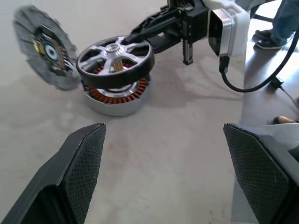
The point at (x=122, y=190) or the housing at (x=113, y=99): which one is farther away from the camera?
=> Probably the housing at (x=113, y=99).
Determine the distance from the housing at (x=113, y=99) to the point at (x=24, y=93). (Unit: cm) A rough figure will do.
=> That's roughly 13 cm.
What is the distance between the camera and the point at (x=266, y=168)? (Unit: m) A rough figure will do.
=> 0.07 m or so.
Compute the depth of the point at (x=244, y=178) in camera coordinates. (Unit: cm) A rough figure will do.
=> 8 cm.
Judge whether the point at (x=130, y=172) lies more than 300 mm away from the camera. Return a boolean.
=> False
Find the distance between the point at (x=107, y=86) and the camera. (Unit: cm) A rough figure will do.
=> 18 cm.
